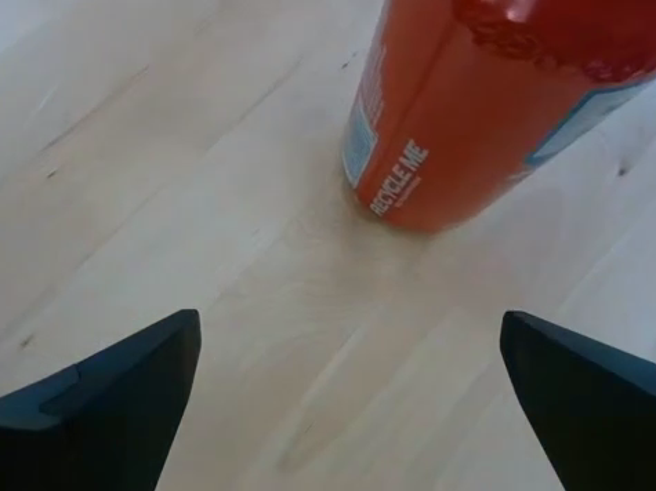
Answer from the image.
What is the distance between the surface at <406, 418> and the surface at <217, 304>, measured point to point in centimeters? Leave out the unit.

8.3

Where along the depth axis is the surface at <254, 315>, counting from the camera in centimeters? Leave out the unit.

17.0

camera to the surface at <217, 304> distance pls
Use centimeters. Leave out the unit.

16.9

Estimate the true distance between the surface at <641, 77> and the surface at <615, 55>. Use centimeters. Leave out the unit.

1.0

